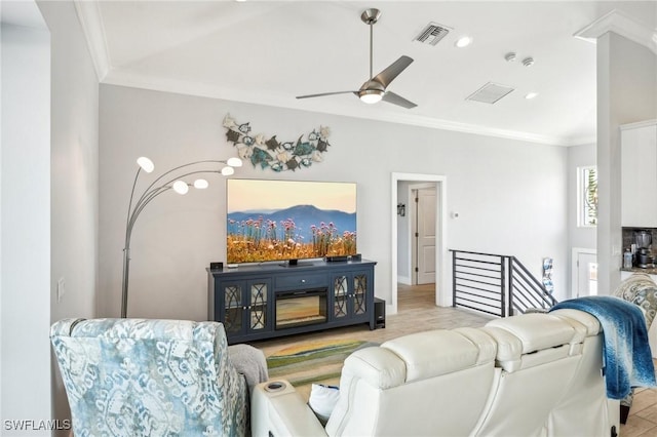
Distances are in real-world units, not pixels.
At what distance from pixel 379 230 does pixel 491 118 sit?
266cm

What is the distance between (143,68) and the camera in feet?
13.3

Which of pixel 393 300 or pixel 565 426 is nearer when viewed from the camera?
pixel 565 426

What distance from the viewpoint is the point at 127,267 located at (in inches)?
142

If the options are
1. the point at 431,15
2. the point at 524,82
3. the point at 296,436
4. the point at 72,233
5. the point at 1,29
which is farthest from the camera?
the point at 524,82

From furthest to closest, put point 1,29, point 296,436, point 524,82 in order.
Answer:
point 524,82
point 1,29
point 296,436

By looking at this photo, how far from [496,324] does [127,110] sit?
4068 millimetres

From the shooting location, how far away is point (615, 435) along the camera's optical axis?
2.40m

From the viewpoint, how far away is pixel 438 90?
17.3 ft

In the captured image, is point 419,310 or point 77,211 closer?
point 77,211

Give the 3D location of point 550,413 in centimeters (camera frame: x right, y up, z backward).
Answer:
(114, -101, -202)

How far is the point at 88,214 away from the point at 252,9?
2276 mm

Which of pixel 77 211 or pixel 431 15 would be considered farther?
pixel 431 15

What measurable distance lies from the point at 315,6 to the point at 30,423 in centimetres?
353

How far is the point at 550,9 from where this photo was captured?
375cm

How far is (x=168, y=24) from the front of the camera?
3.44 m

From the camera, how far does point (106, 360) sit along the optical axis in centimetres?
154

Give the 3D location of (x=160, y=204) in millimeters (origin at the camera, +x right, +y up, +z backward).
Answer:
(-1830, 151, -4285)

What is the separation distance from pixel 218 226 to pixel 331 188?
1.53 metres

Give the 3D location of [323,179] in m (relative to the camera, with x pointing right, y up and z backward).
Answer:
(-0.06, 0.52, -5.21)

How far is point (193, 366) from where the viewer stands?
152 centimetres

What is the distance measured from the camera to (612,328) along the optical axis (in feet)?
6.26

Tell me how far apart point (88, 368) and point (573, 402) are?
2.32 m
